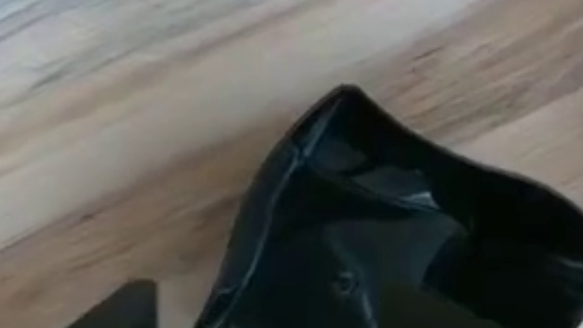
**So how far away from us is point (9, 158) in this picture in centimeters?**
about 16.8 cm

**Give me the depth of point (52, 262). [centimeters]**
about 17.5 cm

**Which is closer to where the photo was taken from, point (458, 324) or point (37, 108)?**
point (458, 324)

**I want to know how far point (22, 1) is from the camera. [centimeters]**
about 16.3 cm

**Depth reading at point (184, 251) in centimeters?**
about 18.4 cm

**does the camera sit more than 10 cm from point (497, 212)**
yes

